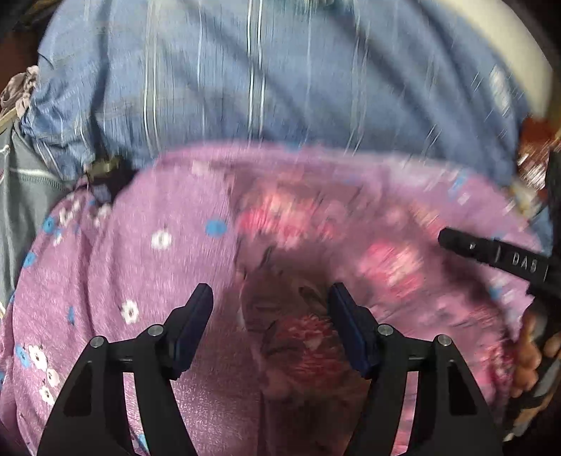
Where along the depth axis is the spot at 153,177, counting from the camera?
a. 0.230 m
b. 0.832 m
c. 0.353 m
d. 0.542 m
a
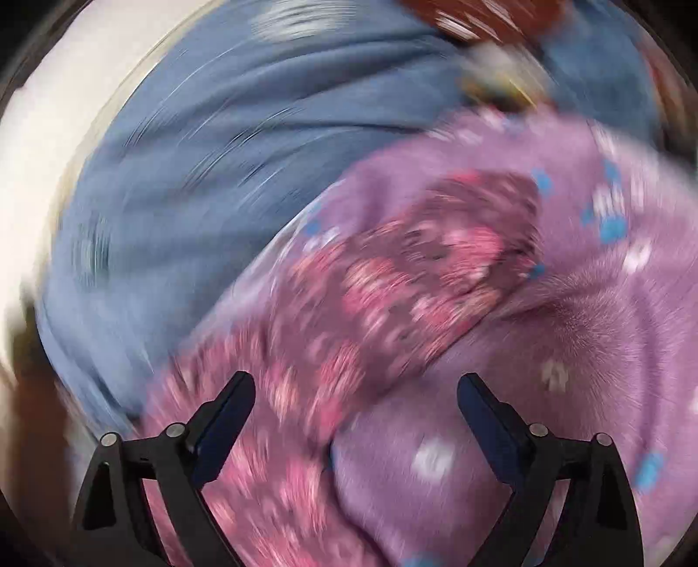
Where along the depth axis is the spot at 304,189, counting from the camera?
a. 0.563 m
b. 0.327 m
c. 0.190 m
b
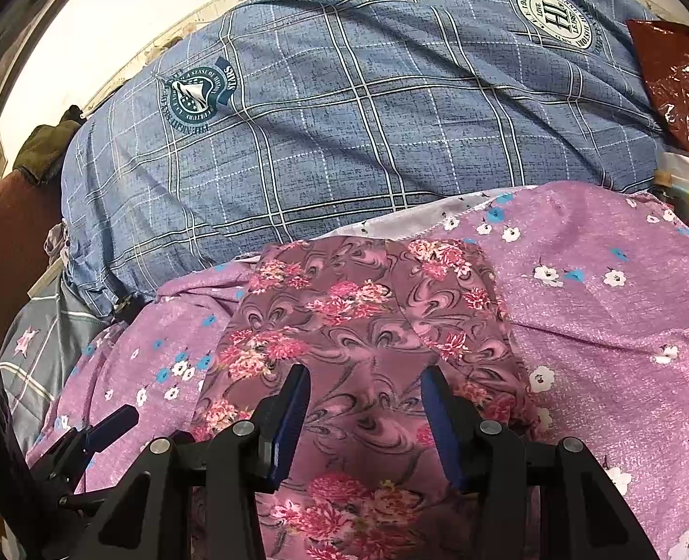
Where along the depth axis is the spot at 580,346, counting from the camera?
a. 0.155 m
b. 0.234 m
a
